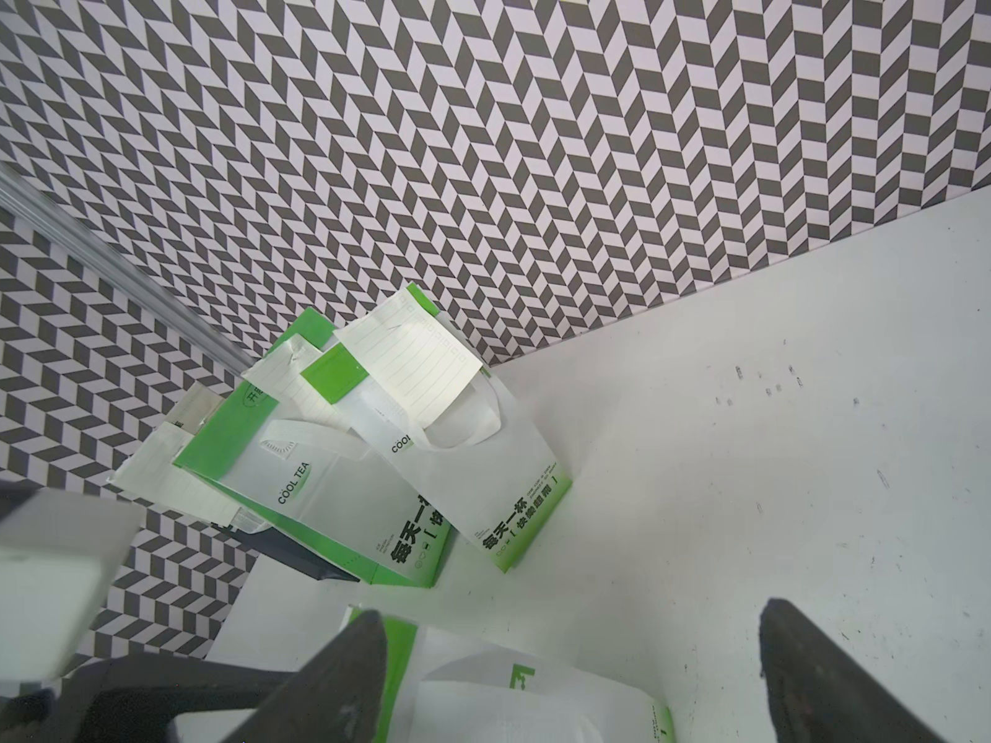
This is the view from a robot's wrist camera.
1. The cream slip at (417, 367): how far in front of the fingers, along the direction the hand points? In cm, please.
25.6 cm.
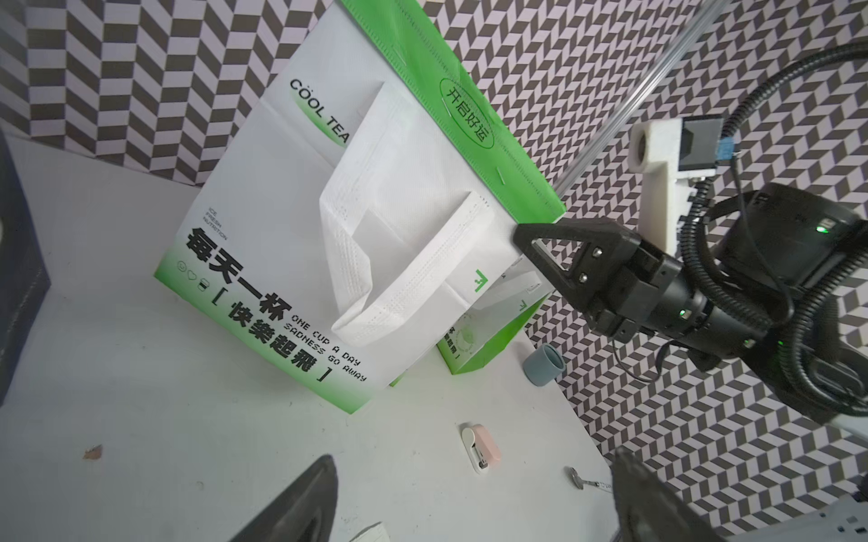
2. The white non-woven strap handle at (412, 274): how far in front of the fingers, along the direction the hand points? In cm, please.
13.5 cm.
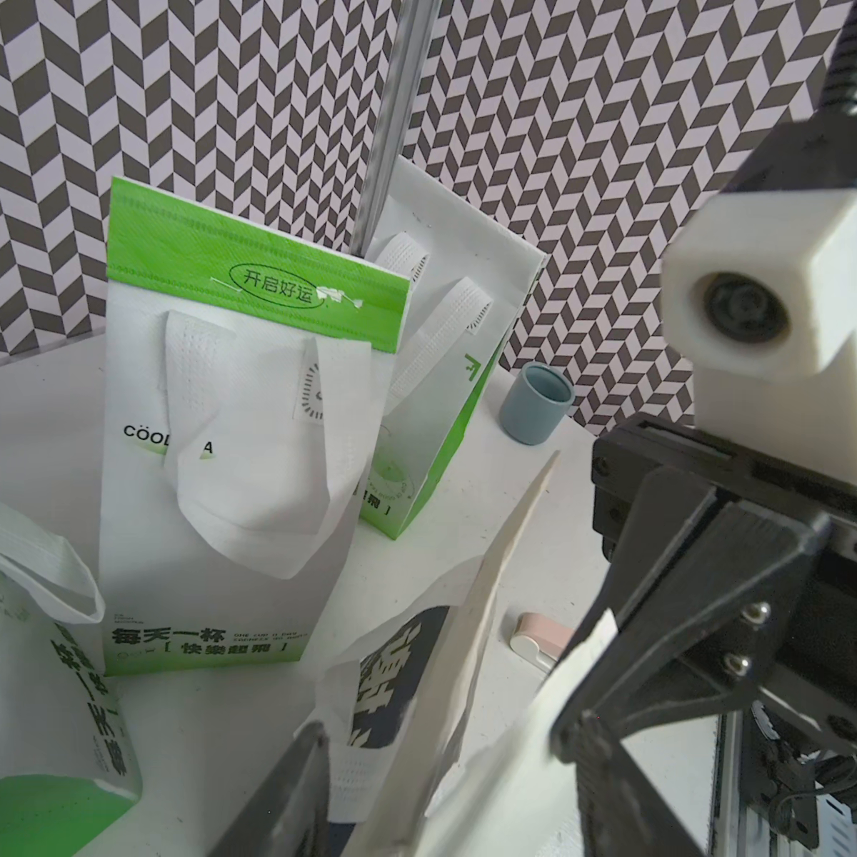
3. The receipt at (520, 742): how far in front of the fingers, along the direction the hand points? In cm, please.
1.1 cm.
